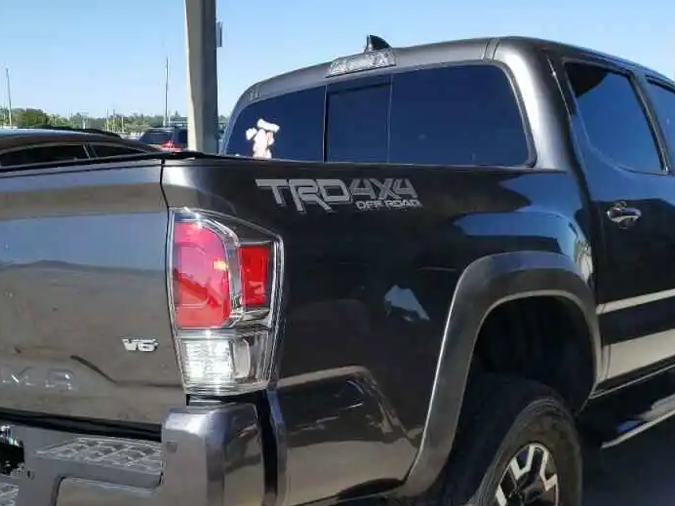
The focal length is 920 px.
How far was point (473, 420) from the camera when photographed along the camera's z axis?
278cm

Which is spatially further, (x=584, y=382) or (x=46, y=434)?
(x=584, y=382)

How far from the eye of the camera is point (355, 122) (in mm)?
4036

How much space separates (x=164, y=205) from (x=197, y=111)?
863 inches

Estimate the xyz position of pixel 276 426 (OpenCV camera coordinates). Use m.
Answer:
(-0.14, 0.41, 2.13)

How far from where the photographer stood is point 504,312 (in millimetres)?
3192

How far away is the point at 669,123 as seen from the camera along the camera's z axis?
4.49 m

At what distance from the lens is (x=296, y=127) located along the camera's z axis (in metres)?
4.26

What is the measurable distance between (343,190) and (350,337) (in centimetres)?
38

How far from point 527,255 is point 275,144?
1724mm

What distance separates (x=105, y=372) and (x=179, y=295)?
0.34 metres

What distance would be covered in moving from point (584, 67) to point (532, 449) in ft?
5.49

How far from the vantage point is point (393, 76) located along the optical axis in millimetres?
3904

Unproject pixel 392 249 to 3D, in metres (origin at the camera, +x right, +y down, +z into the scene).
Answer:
(0.15, -0.01, 2.45)

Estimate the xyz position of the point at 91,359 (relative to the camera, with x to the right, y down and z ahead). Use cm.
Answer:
(-63, 27, 231)

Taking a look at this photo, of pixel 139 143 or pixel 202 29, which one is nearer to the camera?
pixel 139 143

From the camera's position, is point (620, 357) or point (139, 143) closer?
point (620, 357)

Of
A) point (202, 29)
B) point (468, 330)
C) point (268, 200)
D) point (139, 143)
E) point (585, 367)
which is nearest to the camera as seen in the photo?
point (268, 200)

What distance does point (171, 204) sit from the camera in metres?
2.13

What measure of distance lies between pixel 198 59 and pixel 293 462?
22157mm

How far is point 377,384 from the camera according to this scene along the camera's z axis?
2.36m

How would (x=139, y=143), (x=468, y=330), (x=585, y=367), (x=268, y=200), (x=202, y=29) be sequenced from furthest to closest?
1. (x=202, y=29)
2. (x=139, y=143)
3. (x=585, y=367)
4. (x=468, y=330)
5. (x=268, y=200)

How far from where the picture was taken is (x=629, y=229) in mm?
3701
